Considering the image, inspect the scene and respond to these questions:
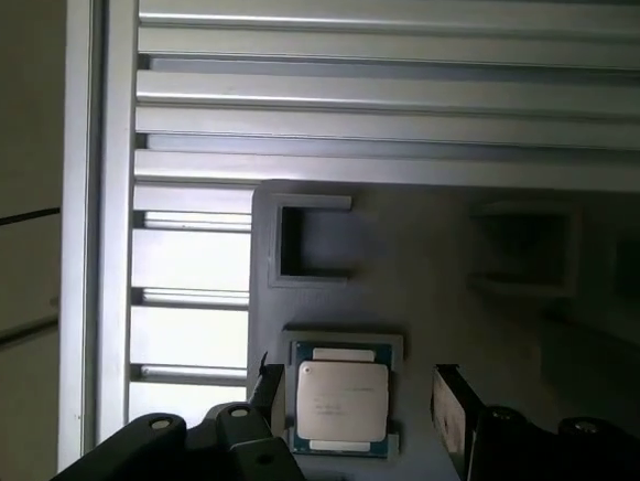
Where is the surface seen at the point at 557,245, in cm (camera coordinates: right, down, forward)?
(10.1, 0.2, 18.2)

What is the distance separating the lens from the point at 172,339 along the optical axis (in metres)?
0.225

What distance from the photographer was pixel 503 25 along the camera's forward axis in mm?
216

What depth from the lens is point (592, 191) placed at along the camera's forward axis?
8.37 inches

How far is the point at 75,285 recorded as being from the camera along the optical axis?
0.224m

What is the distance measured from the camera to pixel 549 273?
19.0 centimetres

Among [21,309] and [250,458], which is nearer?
[250,458]

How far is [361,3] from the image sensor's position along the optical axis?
0.716 feet

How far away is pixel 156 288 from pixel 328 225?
9.5 centimetres

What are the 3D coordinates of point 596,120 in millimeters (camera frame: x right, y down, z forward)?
(139, -60, 216)

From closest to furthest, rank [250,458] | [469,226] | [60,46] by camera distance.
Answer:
[250,458] → [469,226] → [60,46]

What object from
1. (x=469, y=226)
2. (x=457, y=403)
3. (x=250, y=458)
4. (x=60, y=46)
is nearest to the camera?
(x=250, y=458)

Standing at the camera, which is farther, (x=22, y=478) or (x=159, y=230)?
(x=22, y=478)

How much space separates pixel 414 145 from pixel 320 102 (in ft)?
0.172

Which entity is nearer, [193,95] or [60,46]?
[193,95]

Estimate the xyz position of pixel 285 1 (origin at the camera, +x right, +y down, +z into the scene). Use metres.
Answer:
(-0.017, -0.120, 0.219)

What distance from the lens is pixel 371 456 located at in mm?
206

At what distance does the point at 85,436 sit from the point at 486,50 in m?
0.286

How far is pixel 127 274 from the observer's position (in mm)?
225

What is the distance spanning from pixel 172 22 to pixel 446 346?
0.214 meters

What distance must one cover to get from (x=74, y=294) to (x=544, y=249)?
23.3 centimetres

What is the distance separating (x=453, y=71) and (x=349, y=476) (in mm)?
210

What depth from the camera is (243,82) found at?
0.220m
